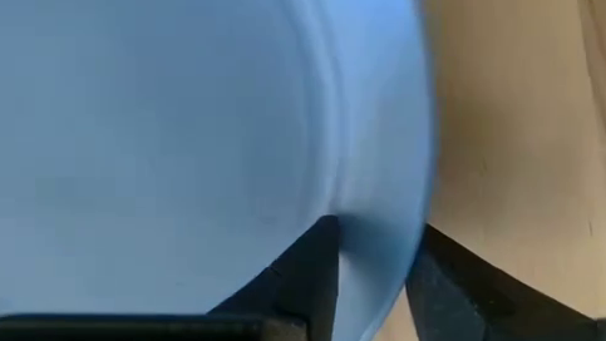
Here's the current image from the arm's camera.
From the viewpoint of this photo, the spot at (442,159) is 10 cm away.
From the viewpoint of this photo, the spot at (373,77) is 9 cm away.
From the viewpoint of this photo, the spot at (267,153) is 11 cm away.
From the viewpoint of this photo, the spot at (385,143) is 9 cm away.
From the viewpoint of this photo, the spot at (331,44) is 10 cm away.
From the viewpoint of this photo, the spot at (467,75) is 10 cm away.
